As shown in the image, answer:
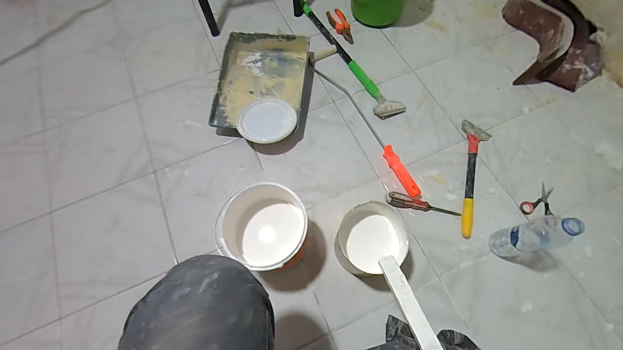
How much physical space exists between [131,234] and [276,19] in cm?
94.1

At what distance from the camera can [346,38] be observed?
102.5cm

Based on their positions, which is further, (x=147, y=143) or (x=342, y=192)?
(x=147, y=143)

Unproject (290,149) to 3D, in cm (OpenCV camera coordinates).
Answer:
(-6.6, -7.8, 84.5)

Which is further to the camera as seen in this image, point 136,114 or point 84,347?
point 136,114

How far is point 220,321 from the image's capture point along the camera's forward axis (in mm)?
267

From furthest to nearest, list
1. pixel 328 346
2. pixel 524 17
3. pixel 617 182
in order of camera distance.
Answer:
pixel 524 17
pixel 617 182
pixel 328 346

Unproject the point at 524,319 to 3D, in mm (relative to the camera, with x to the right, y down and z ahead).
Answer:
(505, 342, 644)

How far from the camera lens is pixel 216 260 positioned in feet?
1.07

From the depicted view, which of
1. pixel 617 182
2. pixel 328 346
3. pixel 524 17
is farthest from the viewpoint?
pixel 524 17

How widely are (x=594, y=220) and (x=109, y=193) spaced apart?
1.35 meters

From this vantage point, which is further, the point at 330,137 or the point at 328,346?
the point at 330,137

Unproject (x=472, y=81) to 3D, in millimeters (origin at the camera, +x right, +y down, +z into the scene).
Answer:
(551, -320, 930)

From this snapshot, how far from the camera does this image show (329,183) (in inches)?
31.62

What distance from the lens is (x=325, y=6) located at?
1101 millimetres

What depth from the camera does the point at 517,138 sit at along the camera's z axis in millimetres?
835

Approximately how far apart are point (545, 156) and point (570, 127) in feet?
0.51

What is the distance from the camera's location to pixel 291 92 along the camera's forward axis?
90.6 cm

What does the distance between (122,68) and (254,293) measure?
1074 mm

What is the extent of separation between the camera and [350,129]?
0.87 metres

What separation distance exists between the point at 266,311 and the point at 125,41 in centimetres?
128.6

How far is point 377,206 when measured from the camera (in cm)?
61.4

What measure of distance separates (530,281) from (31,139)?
1.57m
